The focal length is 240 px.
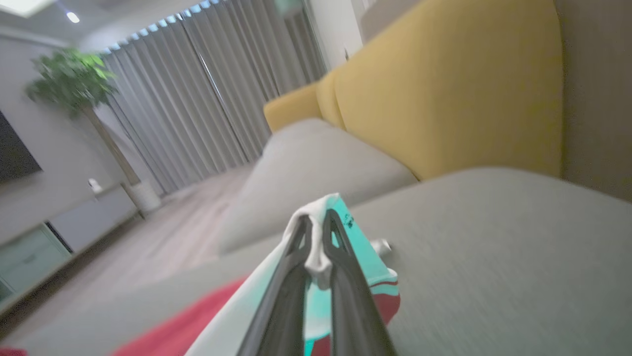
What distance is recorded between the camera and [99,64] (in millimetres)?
2600

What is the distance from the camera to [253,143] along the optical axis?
142.42 inches

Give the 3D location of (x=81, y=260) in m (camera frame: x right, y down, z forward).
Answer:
(-2.186, 0.580, 2.190)

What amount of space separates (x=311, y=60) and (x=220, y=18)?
4.107 feet

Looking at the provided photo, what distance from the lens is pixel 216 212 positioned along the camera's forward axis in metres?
1.985

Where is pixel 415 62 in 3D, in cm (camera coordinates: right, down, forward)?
(20.2, -27.4, 48.7)

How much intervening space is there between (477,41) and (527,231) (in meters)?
0.379

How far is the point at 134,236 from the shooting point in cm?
227.8

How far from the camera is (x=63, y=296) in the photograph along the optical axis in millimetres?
1578

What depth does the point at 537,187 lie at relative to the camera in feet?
1.041

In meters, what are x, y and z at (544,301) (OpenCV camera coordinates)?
(0.179, 0.081, 0.183)

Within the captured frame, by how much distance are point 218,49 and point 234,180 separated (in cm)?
179.5

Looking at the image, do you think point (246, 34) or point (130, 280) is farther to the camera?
point (246, 34)

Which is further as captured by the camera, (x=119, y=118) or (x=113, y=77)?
(x=119, y=118)

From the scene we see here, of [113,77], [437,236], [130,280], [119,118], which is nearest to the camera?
[437,236]

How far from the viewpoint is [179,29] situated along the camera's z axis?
3.012m

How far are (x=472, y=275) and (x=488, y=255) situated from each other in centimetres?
3.2

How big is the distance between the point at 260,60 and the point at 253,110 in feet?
2.163

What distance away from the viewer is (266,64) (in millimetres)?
3272

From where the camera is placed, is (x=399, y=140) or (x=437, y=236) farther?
(x=399, y=140)

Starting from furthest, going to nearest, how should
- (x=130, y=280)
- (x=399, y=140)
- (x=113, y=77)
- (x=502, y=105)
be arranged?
(x=113, y=77) → (x=130, y=280) → (x=399, y=140) → (x=502, y=105)

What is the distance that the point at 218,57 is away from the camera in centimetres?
317.8

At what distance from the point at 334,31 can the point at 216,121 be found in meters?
2.094
